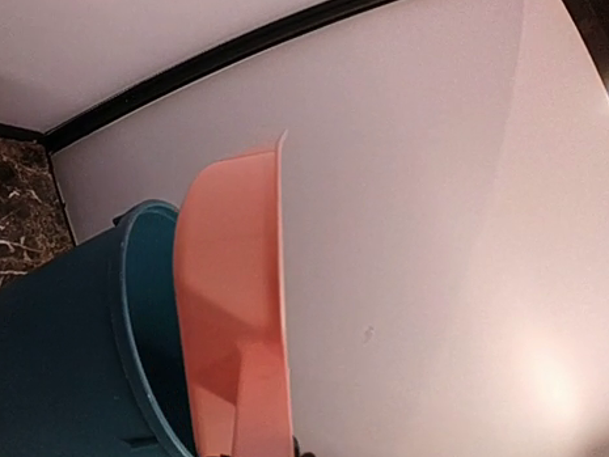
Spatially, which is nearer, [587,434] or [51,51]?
[51,51]

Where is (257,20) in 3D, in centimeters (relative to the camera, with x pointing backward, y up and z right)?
(-64.4, 32.3, -6.7)

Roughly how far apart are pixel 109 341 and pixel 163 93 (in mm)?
556

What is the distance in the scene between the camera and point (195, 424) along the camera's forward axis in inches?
5.54

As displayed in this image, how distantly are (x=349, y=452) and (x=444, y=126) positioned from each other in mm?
564

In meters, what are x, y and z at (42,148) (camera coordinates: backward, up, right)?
(-0.650, 0.136, -0.431)

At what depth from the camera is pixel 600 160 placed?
0.654 metres

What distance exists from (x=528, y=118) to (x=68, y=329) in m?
0.706

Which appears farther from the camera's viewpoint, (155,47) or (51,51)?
(155,47)

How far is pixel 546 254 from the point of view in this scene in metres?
0.672

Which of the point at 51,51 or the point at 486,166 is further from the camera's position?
the point at 486,166

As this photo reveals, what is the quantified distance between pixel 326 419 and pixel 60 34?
27.58 inches

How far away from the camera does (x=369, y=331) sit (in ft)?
2.306

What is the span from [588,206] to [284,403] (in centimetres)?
74.7

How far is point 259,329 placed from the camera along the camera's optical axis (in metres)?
0.123

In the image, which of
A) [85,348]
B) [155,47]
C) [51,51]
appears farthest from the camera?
[155,47]

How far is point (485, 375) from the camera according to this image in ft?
2.257

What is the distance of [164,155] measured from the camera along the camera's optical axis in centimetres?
72.1

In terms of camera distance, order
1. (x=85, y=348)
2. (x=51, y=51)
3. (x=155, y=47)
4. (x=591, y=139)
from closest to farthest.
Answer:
1. (x=85, y=348)
2. (x=51, y=51)
3. (x=155, y=47)
4. (x=591, y=139)

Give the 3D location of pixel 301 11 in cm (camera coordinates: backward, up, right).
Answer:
(-66.7, 34.9, 0.3)

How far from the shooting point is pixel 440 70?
67.5cm

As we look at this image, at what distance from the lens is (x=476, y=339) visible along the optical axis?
688 mm

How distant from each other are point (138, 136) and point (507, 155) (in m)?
0.616
